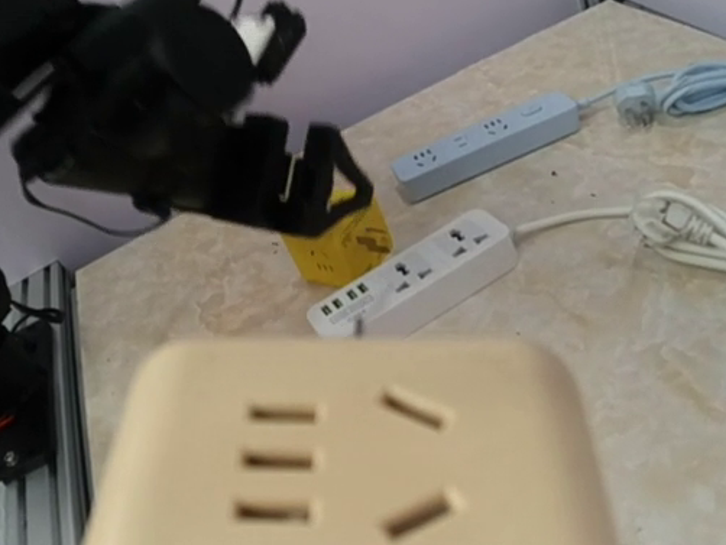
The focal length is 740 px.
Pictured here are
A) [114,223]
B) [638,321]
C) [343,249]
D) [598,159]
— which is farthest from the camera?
[114,223]

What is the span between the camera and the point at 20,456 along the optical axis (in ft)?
1.80

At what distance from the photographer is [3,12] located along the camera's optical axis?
1.047ft

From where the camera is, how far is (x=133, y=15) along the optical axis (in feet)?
0.98

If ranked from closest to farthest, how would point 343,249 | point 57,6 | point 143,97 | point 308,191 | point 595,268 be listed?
point 143,97, point 57,6, point 308,191, point 595,268, point 343,249

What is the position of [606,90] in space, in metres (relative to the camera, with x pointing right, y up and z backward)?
(0.238, 0.176, -0.689)

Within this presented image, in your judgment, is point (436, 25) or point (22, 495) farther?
point (436, 25)

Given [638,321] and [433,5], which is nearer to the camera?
[638,321]

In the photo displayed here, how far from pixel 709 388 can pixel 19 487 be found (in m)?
0.50

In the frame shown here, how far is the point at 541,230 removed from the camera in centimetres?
56.8

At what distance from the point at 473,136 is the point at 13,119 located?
0.42 metres

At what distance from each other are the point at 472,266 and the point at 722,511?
9.46 inches

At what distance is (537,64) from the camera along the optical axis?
777mm

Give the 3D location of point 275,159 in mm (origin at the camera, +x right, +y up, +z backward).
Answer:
(-50, 64, -413)

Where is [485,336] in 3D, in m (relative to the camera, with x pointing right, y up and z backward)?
(0.084, -0.044, -0.505)

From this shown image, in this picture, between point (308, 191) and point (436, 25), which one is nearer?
point (308, 191)

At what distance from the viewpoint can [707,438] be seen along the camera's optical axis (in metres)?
0.39

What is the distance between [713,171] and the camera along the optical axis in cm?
54.9

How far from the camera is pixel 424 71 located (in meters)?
0.86

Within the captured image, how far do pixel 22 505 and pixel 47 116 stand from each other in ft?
1.09

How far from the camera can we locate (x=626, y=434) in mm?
409

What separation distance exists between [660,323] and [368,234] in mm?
235

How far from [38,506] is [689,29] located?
2.512ft
